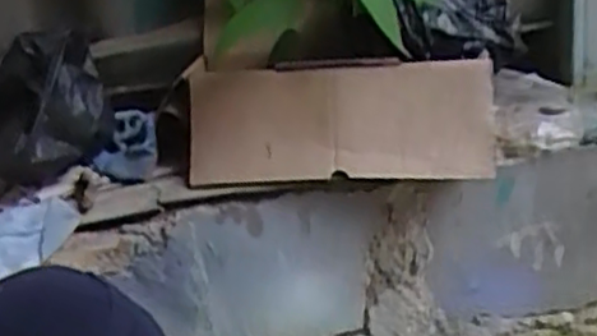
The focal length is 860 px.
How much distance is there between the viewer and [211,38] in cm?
106.1

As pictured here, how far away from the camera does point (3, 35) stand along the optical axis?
118.6 cm

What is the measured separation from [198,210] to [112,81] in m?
0.257

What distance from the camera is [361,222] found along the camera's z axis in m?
0.948

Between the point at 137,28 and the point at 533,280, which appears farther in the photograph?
the point at 137,28

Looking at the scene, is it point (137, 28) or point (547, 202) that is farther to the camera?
point (137, 28)

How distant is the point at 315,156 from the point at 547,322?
1.212ft

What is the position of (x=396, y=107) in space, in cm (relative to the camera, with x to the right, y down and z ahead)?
(10.0, -6.2, 89.2)

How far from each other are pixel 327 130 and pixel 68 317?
550mm

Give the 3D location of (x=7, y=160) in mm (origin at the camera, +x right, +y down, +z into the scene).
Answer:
(-321, -8, 933)

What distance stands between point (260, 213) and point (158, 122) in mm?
172

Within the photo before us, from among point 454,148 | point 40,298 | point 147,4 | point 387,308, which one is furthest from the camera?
point 147,4

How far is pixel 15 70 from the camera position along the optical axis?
90.6cm

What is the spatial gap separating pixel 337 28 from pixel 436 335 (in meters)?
0.377

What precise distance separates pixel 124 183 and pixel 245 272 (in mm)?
169

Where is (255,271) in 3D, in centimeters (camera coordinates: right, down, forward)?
(-4.7, 11.3, 93.7)

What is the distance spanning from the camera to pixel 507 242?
1.018 m

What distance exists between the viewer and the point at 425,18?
0.967m

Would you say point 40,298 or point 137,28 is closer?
point 40,298

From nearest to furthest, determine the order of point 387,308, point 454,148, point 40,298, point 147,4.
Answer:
point 40,298, point 454,148, point 387,308, point 147,4

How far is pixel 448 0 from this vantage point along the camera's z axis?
1.017m

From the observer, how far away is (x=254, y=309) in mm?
948

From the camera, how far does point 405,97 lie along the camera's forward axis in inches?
35.03
